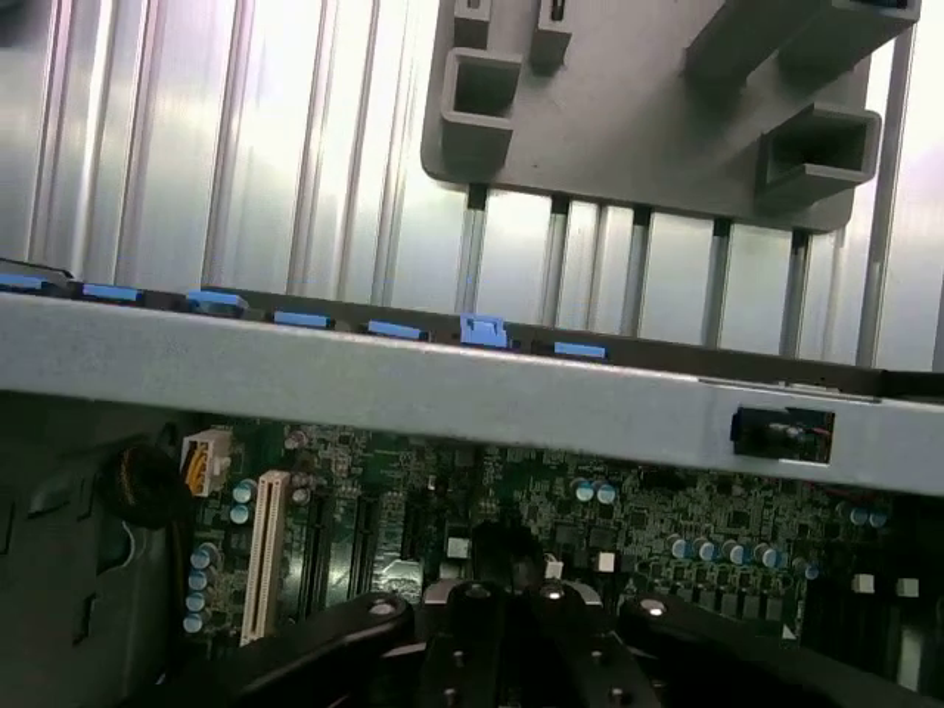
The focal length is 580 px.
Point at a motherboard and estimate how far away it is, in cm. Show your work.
Pixel: (372, 509)
Endpoints: (193, 538), (884, 538)
Apparent size = 884 - 193 = 691 px
True size ≈ 30.8 cm
Distance = focal length × true size / apparent size = 580 × 30.8 / 691 = 25.9 cm
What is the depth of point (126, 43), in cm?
26.5
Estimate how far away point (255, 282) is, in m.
0.269
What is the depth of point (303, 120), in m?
0.270
